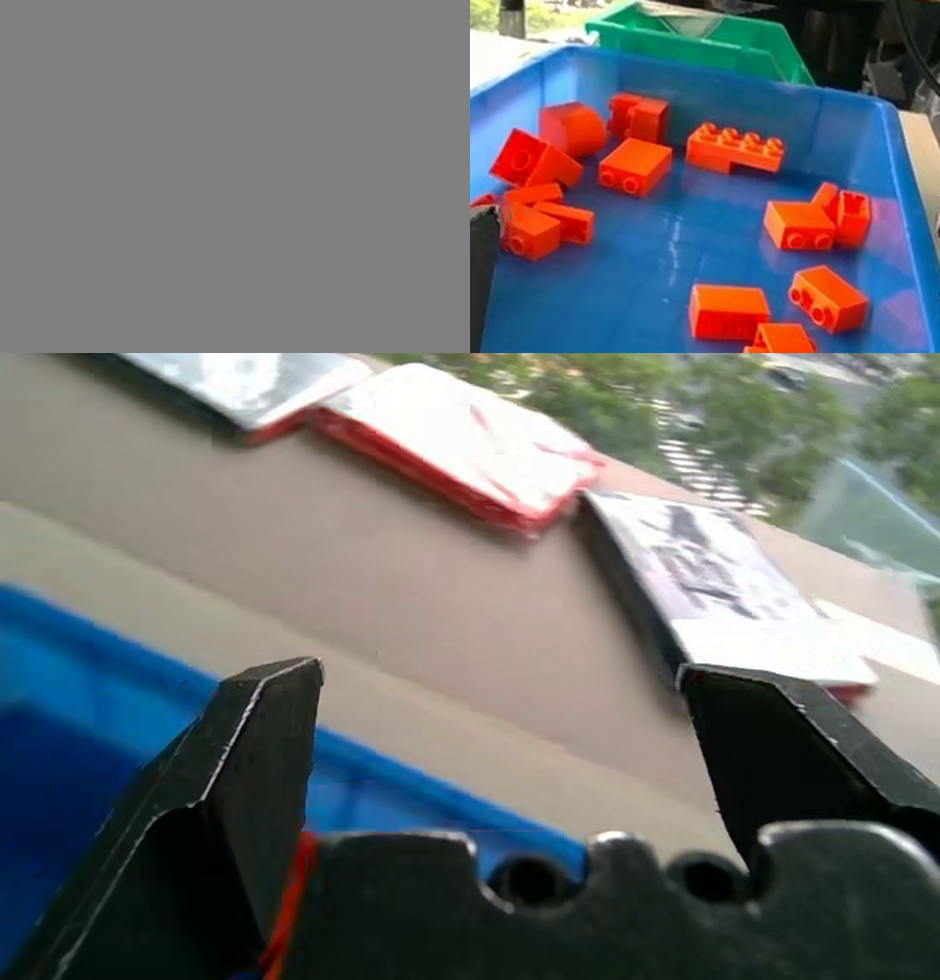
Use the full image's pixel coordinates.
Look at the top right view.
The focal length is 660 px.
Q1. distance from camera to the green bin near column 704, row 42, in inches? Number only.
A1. 18.8

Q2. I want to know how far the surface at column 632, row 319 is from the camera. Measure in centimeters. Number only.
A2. 28.5

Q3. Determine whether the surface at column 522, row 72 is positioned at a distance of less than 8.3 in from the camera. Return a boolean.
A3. False

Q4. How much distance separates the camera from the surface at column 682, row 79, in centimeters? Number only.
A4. 47.4

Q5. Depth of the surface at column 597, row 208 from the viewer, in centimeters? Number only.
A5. 37.5

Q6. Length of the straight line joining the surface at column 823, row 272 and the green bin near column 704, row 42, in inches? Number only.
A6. 8.7

